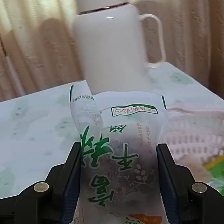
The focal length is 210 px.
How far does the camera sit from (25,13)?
69.0cm

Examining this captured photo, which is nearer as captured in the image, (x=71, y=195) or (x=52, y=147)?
(x=71, y=195)

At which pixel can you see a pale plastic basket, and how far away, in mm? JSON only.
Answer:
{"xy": [214, 135], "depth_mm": 209}

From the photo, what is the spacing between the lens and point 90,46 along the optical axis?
12.26 inches

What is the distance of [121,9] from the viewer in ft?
0.94

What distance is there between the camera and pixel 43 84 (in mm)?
838

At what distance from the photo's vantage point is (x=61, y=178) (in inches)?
3.40

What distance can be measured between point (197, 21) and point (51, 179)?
1.06 meters

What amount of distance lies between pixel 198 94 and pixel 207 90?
2.4 cm

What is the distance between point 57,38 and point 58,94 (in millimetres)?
493

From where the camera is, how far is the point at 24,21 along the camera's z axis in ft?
2.23

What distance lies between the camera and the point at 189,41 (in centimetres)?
96.4

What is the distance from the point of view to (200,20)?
0.90 m

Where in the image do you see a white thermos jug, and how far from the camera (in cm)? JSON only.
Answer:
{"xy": [114, 41], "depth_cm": 30.3}

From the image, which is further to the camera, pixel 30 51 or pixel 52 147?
pixel 30 51

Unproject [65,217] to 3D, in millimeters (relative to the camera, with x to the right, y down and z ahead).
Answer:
(-18, 42, 72)

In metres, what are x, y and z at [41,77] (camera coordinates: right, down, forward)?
(-0.295, -0.141, 0.819)

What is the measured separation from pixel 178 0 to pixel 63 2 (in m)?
0.52

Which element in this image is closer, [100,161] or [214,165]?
[100,161]
